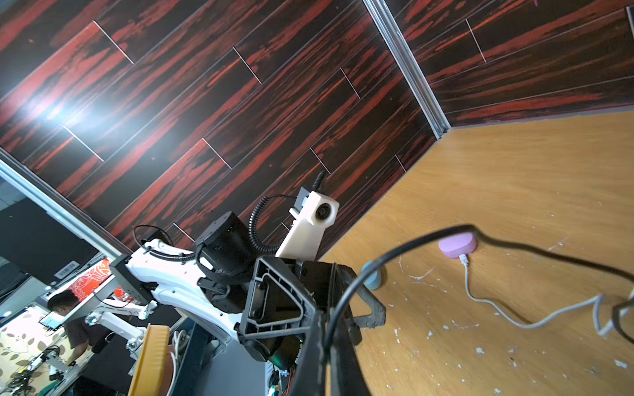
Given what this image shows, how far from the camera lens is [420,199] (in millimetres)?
594

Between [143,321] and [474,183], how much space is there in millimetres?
1477

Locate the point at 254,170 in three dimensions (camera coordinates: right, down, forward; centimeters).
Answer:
(-20.8, -7.6, 69.1)

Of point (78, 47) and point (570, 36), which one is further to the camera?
point (78, 47)

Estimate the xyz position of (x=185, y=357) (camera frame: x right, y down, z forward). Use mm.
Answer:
(-392, 434, 637)

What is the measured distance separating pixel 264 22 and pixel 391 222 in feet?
2.058

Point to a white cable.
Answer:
(468,284)

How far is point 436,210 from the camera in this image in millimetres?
527

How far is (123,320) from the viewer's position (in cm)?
109.0

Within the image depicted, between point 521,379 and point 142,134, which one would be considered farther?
point 142,134

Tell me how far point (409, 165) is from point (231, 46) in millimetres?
681

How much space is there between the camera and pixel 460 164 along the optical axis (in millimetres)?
588

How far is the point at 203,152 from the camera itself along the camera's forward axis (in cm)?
64.4

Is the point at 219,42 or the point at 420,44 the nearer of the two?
the point at 219,42

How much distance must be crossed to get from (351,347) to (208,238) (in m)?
0.239

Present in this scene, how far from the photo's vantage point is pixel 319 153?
73.6cm

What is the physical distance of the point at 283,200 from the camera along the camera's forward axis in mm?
734

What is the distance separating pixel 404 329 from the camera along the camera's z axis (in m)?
0.374

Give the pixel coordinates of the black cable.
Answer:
[428, 236]
